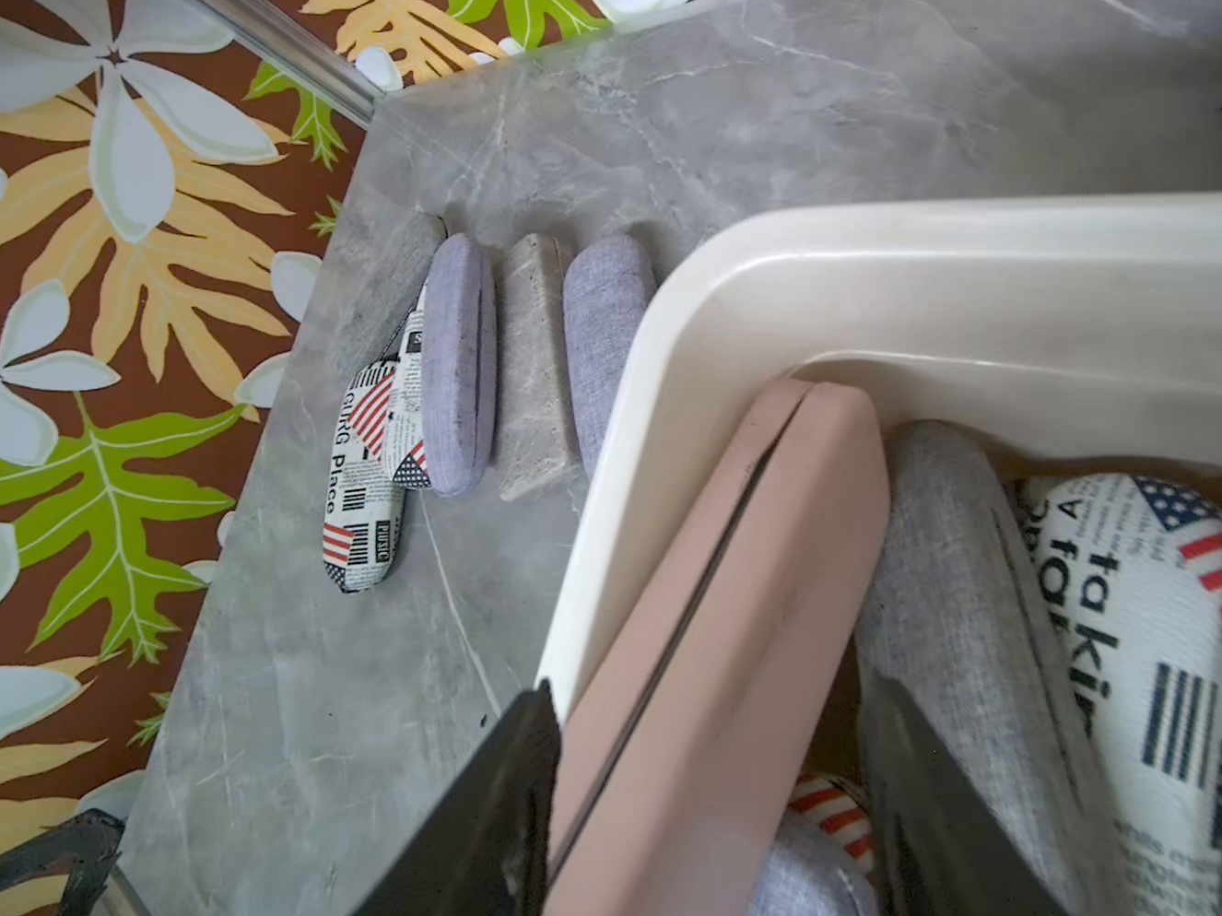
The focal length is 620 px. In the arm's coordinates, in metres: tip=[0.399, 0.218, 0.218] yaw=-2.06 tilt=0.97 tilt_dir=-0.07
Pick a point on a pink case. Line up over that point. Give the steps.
Pink case: pixel (716, 635)
Where the gripper would land: (942, 676)
Offset right in the image ≈ -0.021 m
Offset up in the image ≈ 0.012 m
Image right, in the arm's axes = (cos(yaw), sin(yaw)) = (cos(-2.06), sin(-2.06)) = (-0.470, -0.883)
Image up, in the arm's axes = (-sin(yaw), cos(yaw)) = (0.883, -0.470)
Move = offset right × image right + offset up × image up = -0.021 × (-0.470, -0.883) + 0.012 × (0.883, -0.470) = (0.020, 0.013) m
Goal = tip + move = (0.399, 0.218) + (0.020, 0.013) = (0.419, 0.231) m
Length of the move = √(0.020² + 0.013²) = 0.024 m
Lined up already (within 0.02 m)? 0.024 ≥ 0.02, so no
